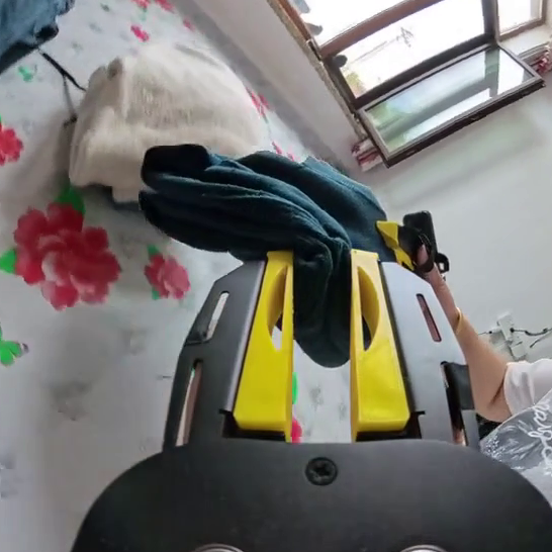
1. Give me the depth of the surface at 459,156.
184.1 cm
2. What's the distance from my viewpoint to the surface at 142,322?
38.7 cm
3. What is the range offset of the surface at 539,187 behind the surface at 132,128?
112.9 cm
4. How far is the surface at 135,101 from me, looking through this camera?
32.1 cm
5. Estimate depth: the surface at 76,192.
36.7 cm
